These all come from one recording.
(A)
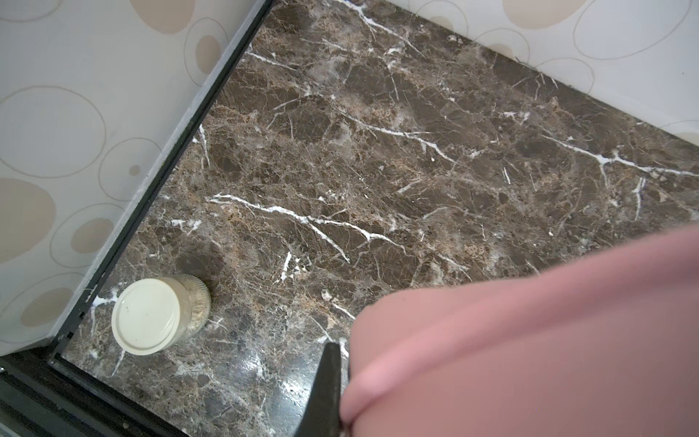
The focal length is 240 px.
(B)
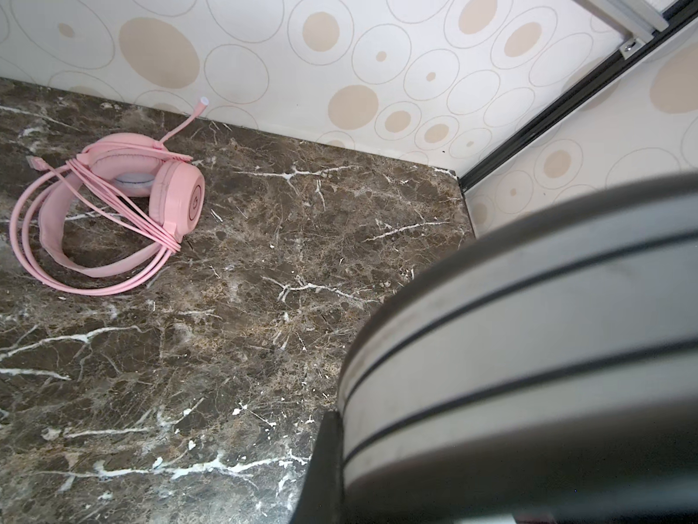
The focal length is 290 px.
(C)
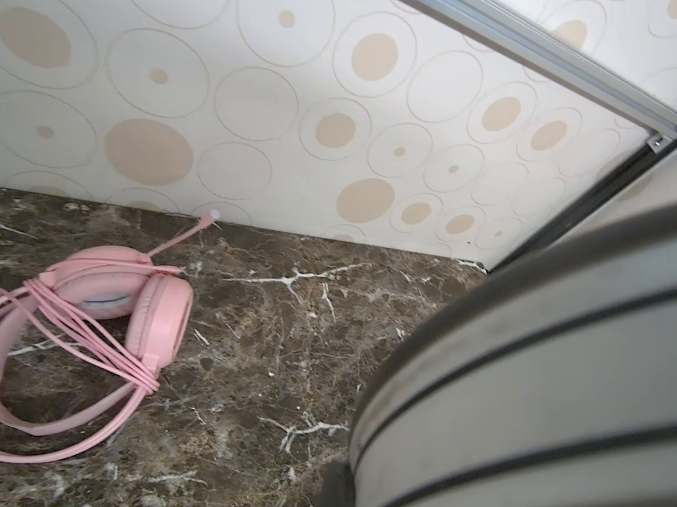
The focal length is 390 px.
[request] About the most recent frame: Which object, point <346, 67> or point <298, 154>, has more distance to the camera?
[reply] Looks like point <298, 154>.
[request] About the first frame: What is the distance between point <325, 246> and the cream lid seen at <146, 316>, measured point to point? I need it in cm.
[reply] About 22.6cm, straight-line.
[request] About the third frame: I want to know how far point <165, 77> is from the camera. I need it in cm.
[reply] I'd say 46.7cm.
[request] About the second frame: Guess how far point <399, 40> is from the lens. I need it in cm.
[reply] 48.5cm, roughly.
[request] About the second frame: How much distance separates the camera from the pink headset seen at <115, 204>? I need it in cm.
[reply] Approximately 38.9cm.
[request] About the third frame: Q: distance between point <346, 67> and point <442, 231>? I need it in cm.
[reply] Approximately 40.8cm.
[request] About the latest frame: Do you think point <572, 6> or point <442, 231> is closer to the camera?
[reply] Point <572, 6>, it seems.
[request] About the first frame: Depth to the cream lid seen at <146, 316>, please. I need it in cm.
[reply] That's 27.9cm.
